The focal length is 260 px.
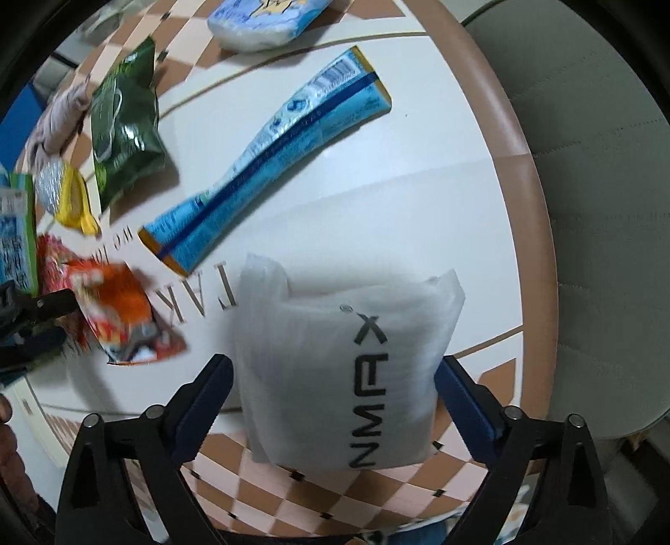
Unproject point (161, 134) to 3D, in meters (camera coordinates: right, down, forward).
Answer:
(-0.122, -0.106, 0.129)

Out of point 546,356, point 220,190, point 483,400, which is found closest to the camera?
point 483,400

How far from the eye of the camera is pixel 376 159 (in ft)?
0.417

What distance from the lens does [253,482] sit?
0.172 metres

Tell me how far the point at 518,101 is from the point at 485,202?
0.243ft

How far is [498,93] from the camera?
10.3cm

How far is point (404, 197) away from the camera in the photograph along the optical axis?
0.130 m

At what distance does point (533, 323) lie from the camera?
0.440 feet

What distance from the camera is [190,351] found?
154 millimetres

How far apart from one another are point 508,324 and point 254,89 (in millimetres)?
219

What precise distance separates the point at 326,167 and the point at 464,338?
12.7 cm

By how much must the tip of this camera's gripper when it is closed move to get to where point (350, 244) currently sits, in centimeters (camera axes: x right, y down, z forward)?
(0.8, -5.8, 0.7)

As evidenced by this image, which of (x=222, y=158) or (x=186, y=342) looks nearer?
(x=222, y=158)

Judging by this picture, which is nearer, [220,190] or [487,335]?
[220,190]

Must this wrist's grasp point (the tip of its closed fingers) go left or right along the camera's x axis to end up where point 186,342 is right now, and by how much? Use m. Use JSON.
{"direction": "left", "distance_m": 0.101}

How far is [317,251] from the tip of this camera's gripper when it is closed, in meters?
0.056

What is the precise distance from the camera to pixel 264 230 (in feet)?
0.450

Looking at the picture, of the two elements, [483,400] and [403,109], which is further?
[403,109]

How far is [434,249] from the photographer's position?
0.133m

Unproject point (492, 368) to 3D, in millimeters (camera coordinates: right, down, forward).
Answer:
(107, 56, 142)

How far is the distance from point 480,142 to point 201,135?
0.173 m

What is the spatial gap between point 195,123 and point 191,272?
10.0 cm

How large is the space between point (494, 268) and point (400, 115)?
0.105m

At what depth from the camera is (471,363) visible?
5.58 inches

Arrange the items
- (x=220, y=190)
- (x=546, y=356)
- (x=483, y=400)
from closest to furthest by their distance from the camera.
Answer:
(x=483, y=400), (x=220, y=190), (x=546, y=356)

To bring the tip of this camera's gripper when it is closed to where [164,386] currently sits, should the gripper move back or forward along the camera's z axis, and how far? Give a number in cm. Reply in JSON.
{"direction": "forward", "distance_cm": 3.5}

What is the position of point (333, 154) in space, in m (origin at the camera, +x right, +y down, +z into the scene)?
(0.001, -0.070, 0.127)
